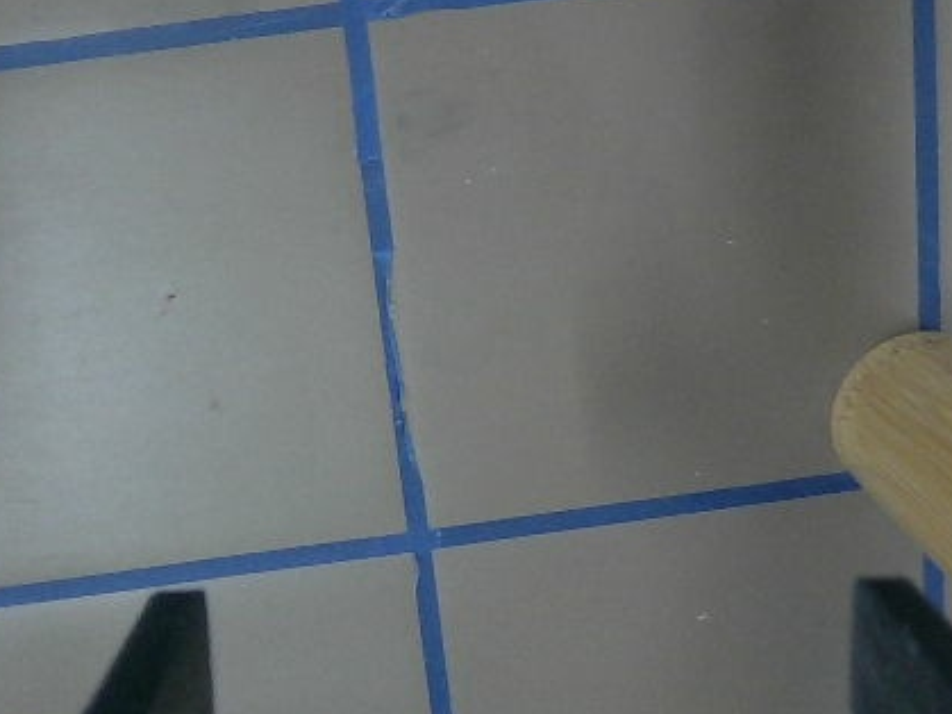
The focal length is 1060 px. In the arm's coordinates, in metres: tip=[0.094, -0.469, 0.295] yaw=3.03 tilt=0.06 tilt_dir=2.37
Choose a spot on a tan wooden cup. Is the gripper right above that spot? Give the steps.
Tan wooden cup: pixel (948, 435)
Spot straight below the gripper: (444, 258)
Offset right in the image ~ 0.185 m
Offset up in the image ~ -0.060 m
Image right, in the arm's axes = (cos(yaw), sin(yaw)) = (cos(3.03), sin(3.03)) = (-0.994, 0.111)
Image up, in the arm's axes = (-sin(yaw), cos(yaw)) = (-0.111, -0.994)
Move = offset right * image right + offset up * image up = 0.185 * (-0.994, 0.111) + (-0.060) * (-0.111, -0.994) = (-0.177, 0.080) m
Target = tip + move = (0.094, -0.469) + (-0.177, 0.080) = (-0.083, -0.389) m
Distance to move = sqrt((-0.177)**2 + 0.080**2) = 0.194 m
Lined up (within 0.02 m)? 0.194 >= 0.02, so no
